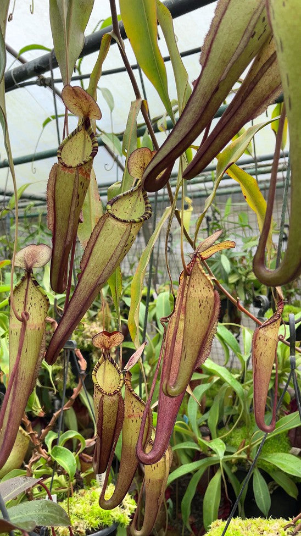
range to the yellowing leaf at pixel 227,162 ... 25 inches.
